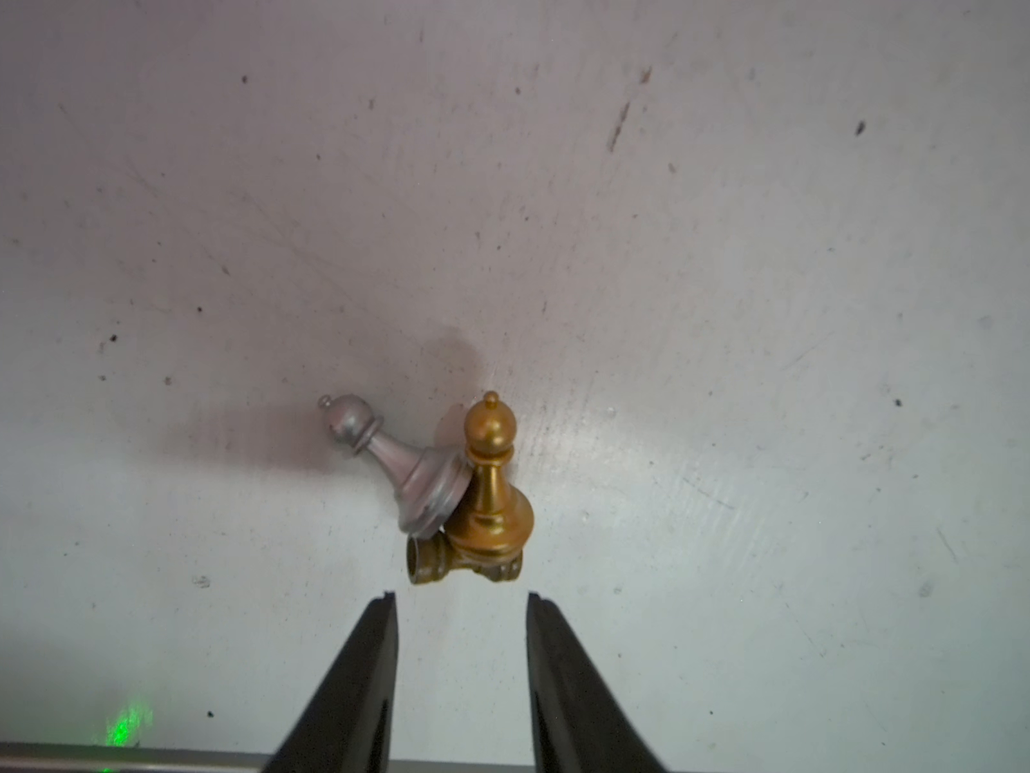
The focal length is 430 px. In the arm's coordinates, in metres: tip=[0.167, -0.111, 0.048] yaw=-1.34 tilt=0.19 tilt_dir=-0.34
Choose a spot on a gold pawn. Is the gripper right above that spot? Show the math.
Gold pawn: at (487, 529)
Going straight down, the gripper lands at: (450, 558)
Gap right in the picture ~ 0.009 m
Gap up in the picture ~ 0.011 m
Picture right, in the arm's axes = (cos(yaw), sin(yaw)) = (cos(-1.34), sin(-1.34)) = (0.229, -0.973)
Picture up, in the arm's axes = (-sin(yaw), cos(yaw)) = (0.973, 0.229)
Move = gap right * picture right + gap up * picture up = 0.009 * (0.229, -0.973) + 0.011 * (0.973, 0.229) = (0.013, -0.006) m
Target = tip + move = (0.167, -0.111) + (0.013, -0.006) = (0.180, -0.117) m
Length of the move = sqrt(0.013**2 + (-0.006)**2) = 0.014 m
Lined up (within 0.02 m)? 0.014 < 0.02, so yes
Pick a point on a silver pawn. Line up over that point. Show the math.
Silver pawn: at (432, 473)
Going straight down, the gripper lands at: (450, 558)
Gap right in the picture ~ -0.004 m
Gap up in the picture ~ 0.023 m
Picture right, in the arm's axes = (cos(yaw), sin(yaw)) = (cos(-1.34), sin(-1.34)) = (0.229, -0.973)
Picture up, in the arm's axes = (-sin(yaw), cos(yaw)) = (0.973, 0.229)
Move = gap right * picture right + gap up * picture up = -0.004 * (0.229, -0.973) + 0.023 * (0.973, 0.229) = (0.021, 0.009) m
Target = tip + move = (0.167, -0.111) + (0.021, 0.009) = (0.188, -0.102) m
Length of the move = sqrt(0.021**2 + 0.009**2) = 0.023 m
Lined up before moving (within 0.02 m)? 0.023 >= 0.02, so no
